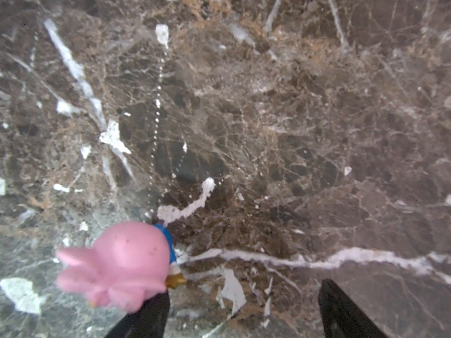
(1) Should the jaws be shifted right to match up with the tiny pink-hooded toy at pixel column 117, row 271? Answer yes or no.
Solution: no
